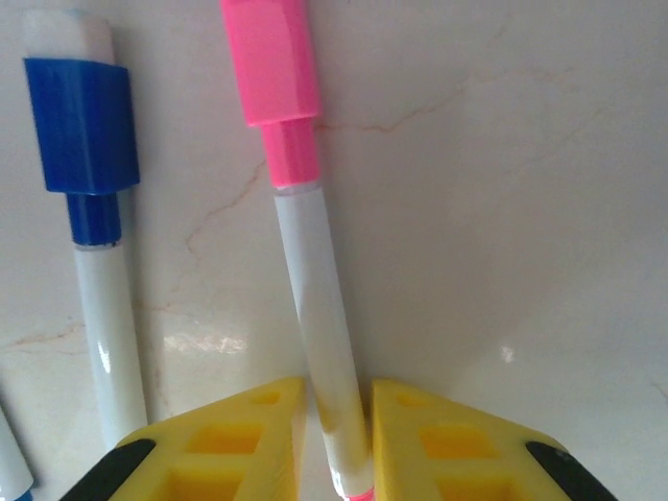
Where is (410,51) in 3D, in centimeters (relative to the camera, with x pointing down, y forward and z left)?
(-3.4, 7.1, -1.4)

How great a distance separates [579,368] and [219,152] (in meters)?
0.09

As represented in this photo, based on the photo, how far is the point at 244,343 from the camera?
9.1 centimetres

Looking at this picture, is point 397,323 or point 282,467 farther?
point 397,323

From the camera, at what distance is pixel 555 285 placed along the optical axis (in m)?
0.08

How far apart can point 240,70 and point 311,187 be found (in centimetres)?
2.3

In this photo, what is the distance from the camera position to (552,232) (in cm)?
7.6

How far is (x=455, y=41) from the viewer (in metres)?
0.07

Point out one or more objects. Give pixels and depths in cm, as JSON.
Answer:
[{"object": "white pen", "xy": [318, 314], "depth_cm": 8.4}, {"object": "blue-capped pen", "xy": [80, 125], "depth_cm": 7.1}, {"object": "pink cap", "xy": [269, 60], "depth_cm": 6.6}]

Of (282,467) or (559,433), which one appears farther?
(559,433)

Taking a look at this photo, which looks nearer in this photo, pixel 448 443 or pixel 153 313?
pixel 448 443

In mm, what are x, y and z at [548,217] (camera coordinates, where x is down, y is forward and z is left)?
(-6, 76, -40)

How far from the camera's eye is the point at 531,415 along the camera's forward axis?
8.8 centimetres

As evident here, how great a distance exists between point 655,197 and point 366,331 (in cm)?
5.9

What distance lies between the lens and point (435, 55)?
0.07 meters

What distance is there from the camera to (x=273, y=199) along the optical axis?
0.08m

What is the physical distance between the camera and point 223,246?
3.35 inches
